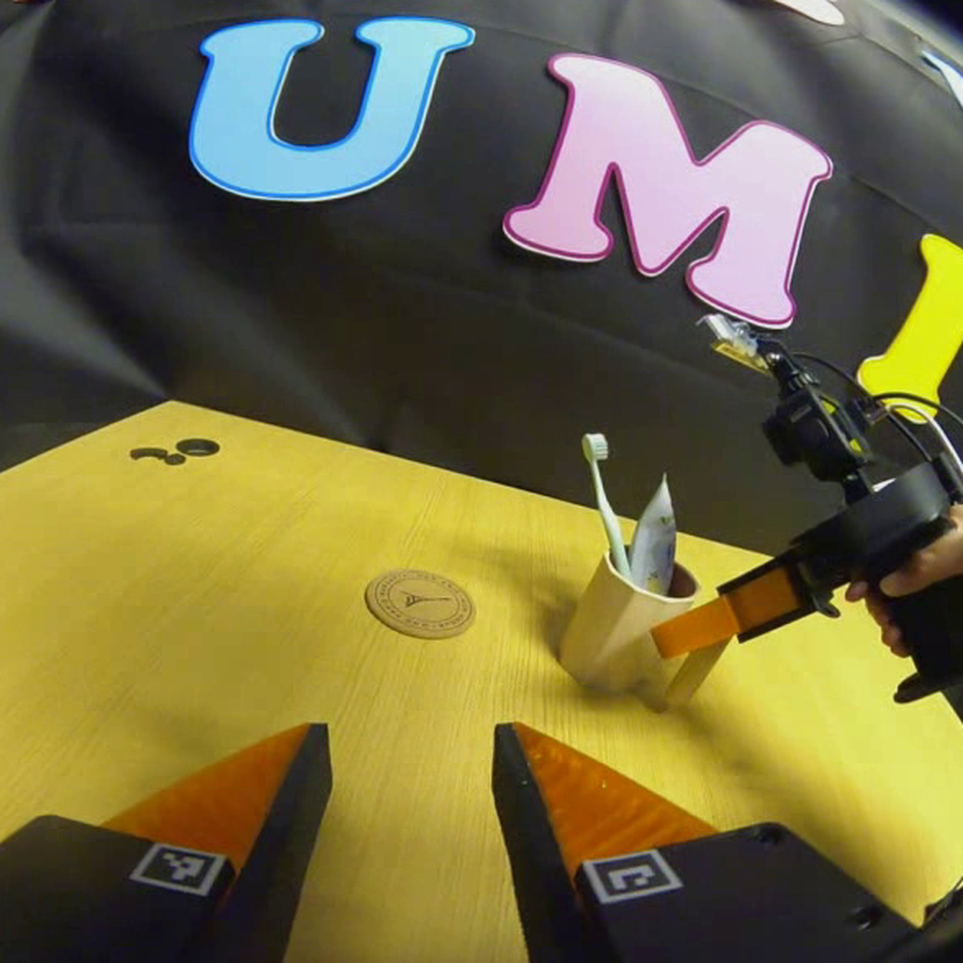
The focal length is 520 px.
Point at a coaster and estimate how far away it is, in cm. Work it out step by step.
Location: (420, 603)
Opposite edges: (366, 593), (475, 615)
Span in the image = sqrt((475 - 366)^2 + (615 - 593)^2) = 111 px
Actual span: about 9.4 cm
Depth = focal length * actual span / span in the image = 520 * 9.4 / 111 = 44.0 cm
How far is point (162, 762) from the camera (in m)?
0.226
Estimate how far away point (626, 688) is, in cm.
36.7
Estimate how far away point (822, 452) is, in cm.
25.6
